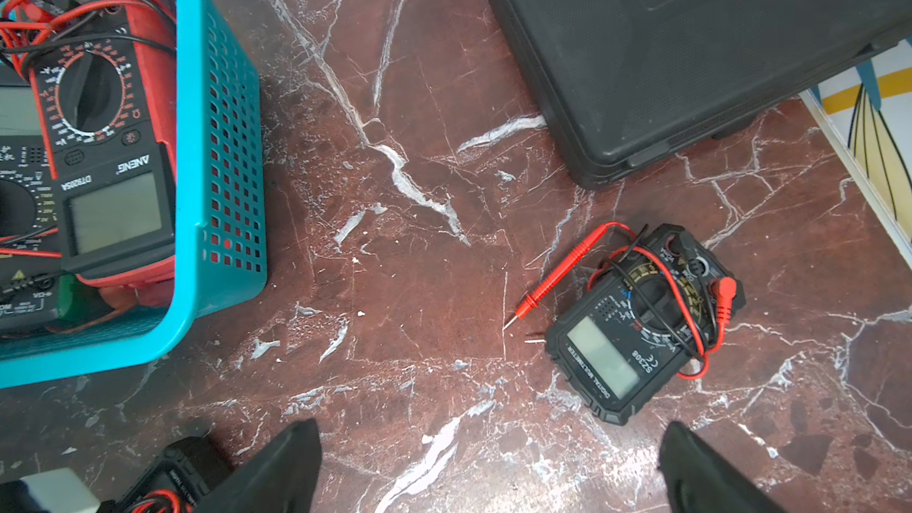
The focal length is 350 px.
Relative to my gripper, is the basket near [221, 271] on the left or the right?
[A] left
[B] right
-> A
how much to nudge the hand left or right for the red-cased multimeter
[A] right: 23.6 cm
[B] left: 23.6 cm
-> B
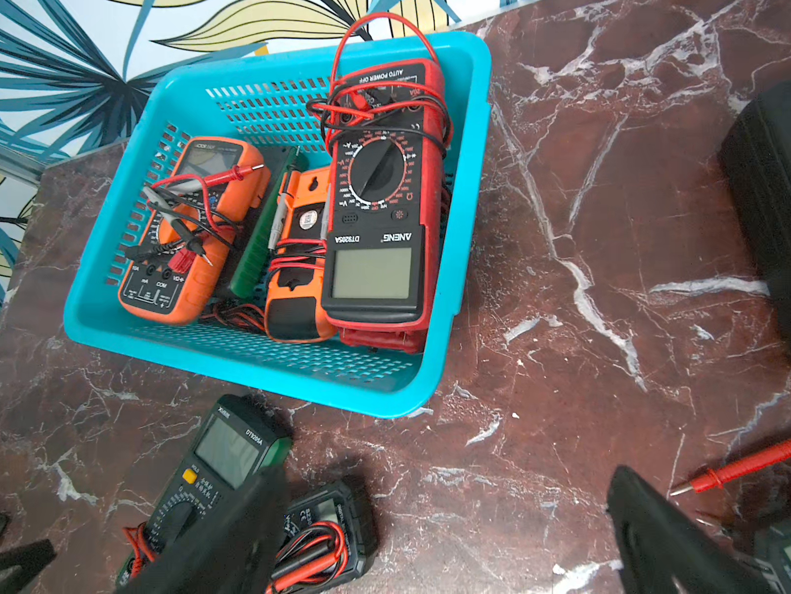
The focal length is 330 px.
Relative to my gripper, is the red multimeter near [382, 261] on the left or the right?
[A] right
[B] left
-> B
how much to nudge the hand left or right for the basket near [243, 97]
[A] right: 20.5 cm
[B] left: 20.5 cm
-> B
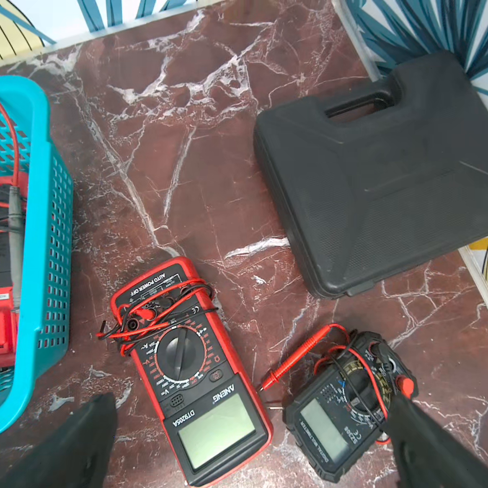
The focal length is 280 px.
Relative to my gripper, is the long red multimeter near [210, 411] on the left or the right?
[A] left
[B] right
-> A
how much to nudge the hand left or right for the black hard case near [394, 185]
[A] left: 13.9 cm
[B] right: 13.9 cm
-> B
